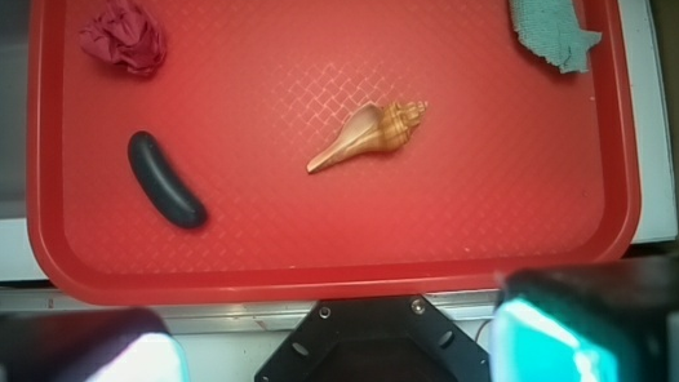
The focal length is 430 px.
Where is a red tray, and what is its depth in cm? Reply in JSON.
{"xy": [338, 269], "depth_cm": 28.0}
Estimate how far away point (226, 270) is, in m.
0.282
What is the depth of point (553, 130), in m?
0.294
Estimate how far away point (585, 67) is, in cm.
28.9
